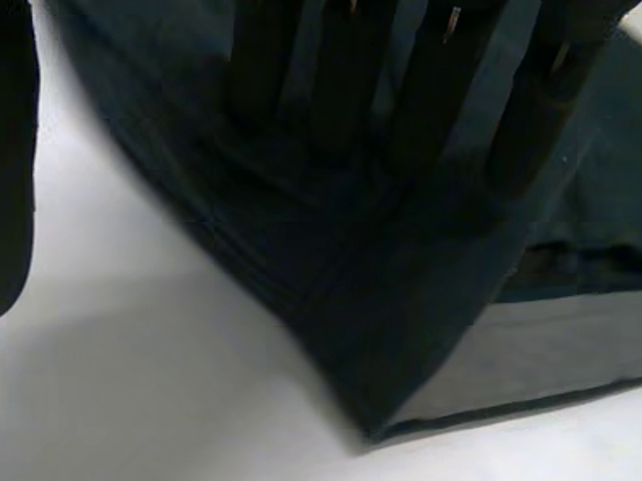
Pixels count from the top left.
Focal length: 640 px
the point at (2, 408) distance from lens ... 13.5 centimeters.
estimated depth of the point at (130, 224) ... 18.2 centimeters.
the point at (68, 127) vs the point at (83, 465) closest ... The point at (83, 465).
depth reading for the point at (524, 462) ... 21.9 centimeters.
